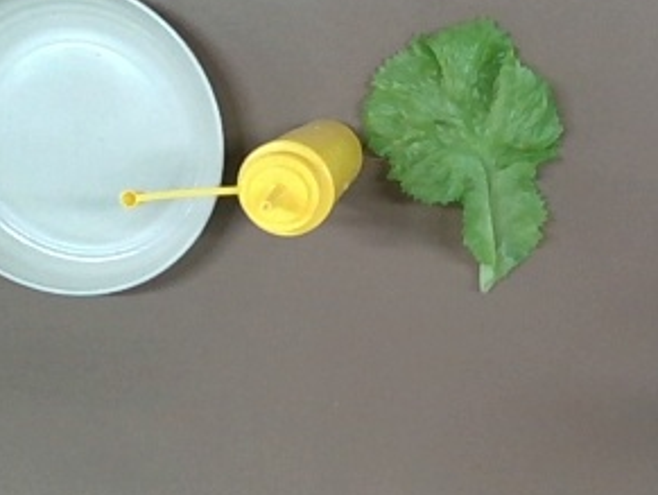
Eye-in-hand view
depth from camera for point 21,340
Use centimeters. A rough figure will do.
64 centimeters
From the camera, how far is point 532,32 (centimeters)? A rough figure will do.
54 centimeters
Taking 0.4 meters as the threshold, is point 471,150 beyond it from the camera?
yes
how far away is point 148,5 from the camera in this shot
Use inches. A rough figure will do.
23 inches
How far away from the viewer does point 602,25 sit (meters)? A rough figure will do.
0.53 meters
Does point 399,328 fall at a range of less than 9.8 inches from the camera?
no
